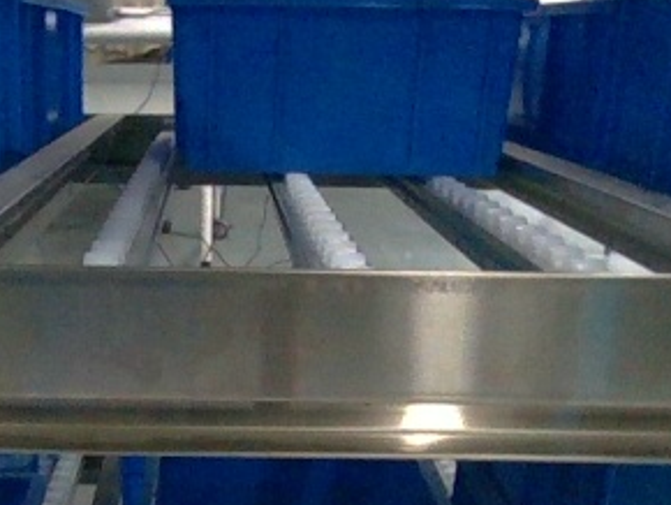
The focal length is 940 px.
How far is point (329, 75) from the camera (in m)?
0.873
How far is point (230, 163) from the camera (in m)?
0.911
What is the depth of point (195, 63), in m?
0.875
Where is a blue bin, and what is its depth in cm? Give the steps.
Pixel: (297, 82)
Endpoints: (177, 80), (510, 87)
Span in the image = √((510 - 177)² + (87 - 80)²) = 333 px
Real span ≈ 31.4 cm
Depth = focal length × real span / span in the image = 940 × 31.4 / 333 = 88.6 cm
